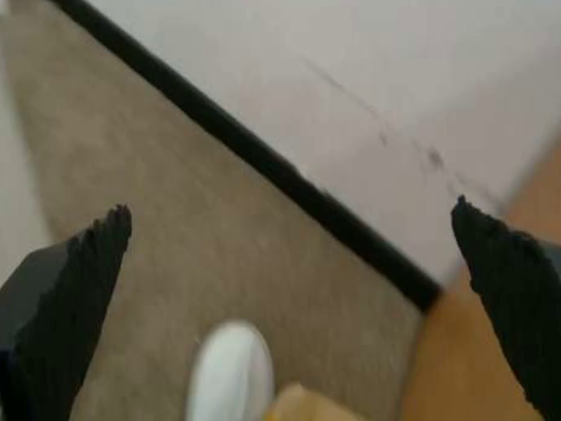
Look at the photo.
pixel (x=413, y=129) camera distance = 59.6 centimetres
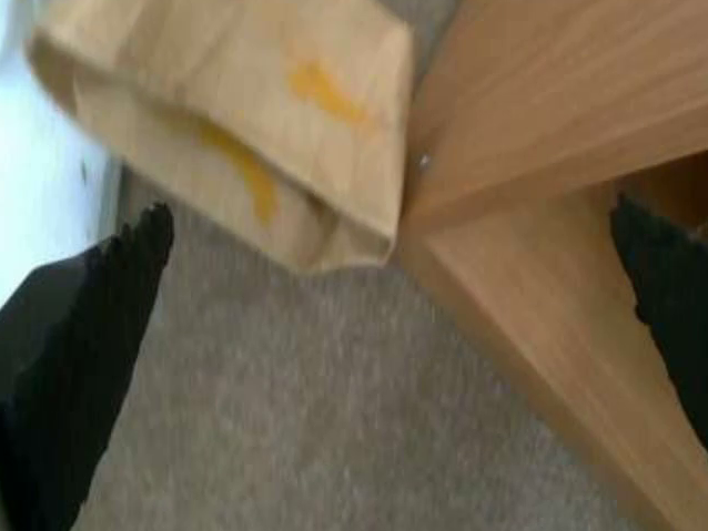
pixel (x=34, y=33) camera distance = 21.1 centimetres
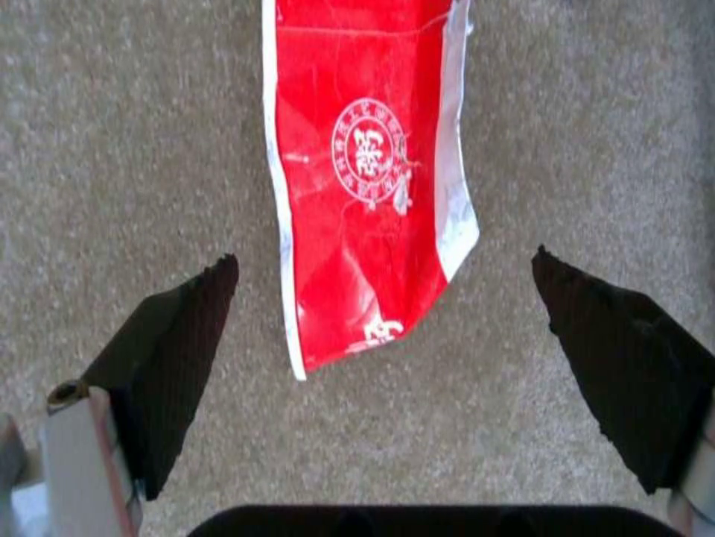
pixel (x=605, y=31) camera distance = 26.0 centimetres
